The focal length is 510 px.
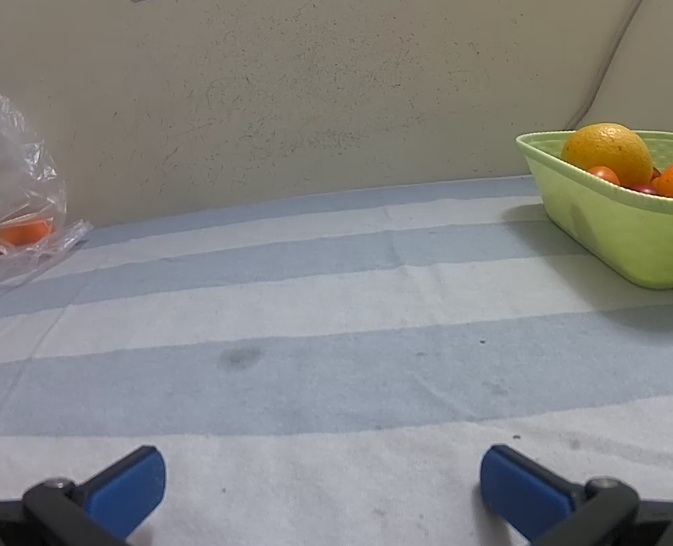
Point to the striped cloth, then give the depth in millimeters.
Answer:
[319,355], 217 millimeters

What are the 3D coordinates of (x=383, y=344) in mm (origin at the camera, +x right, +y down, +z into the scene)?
(21, 31, 218)

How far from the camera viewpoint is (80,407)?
20.5cm

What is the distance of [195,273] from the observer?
12.45 inches

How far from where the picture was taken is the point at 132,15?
37.8cm

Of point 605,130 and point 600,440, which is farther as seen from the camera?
point 605,130

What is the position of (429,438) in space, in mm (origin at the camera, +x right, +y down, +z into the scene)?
(33, 57, 166)

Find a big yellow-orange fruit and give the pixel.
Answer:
(608, 150)

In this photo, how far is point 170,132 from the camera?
0.431 meters

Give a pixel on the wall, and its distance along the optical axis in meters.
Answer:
(319, 38), 0.398 meters

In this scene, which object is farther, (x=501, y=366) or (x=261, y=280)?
(x=261, y=280)

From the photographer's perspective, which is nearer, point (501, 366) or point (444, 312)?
point (501, 366)

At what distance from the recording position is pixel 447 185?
1.396ft

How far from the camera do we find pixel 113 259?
36.7cm

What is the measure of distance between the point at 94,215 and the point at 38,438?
0.320 meters

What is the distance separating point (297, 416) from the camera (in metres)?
0.185

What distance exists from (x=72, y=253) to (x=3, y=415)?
22.9cm

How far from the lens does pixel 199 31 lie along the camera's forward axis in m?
0.390

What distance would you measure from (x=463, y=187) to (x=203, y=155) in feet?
0.759

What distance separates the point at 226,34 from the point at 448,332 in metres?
0.324
